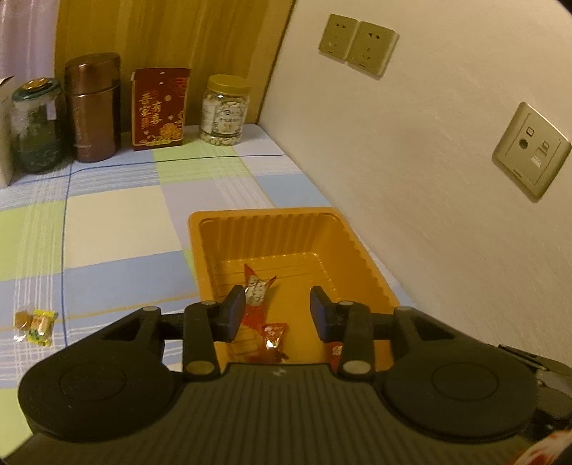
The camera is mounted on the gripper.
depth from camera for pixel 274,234 About 34.9 cm from the camera.
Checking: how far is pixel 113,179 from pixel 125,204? ~7.2 cm
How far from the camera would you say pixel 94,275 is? 26.8 cm, roughly.
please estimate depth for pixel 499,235 It's about 25.0 cm away.
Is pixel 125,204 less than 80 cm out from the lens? Yes.
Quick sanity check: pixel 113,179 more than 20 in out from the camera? No.
